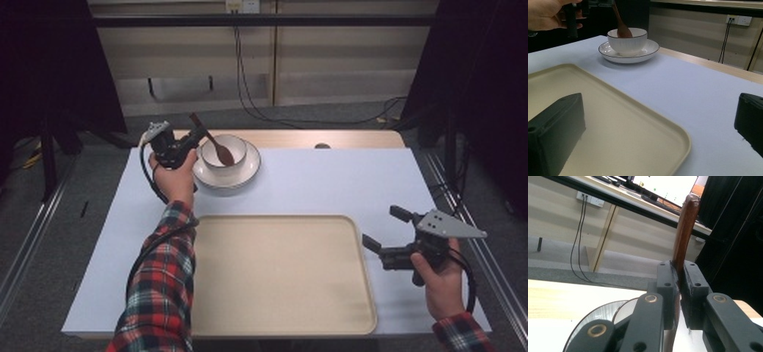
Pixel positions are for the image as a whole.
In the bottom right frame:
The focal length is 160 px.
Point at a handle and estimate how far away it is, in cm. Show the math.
Pixel: (684, 231)
Opposite edges: (674, 266), (694, 194)
Apparent span = sqrt((694 - 674)**2 + (266 - 194)**2) = 75 px
True span ~ 4.1 cm
Depth = focal length * true span / apparent span = 160 * 4.1 / 75 = 8.7 cm
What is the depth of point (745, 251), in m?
1.404
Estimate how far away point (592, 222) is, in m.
1.182
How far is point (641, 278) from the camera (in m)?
1.708
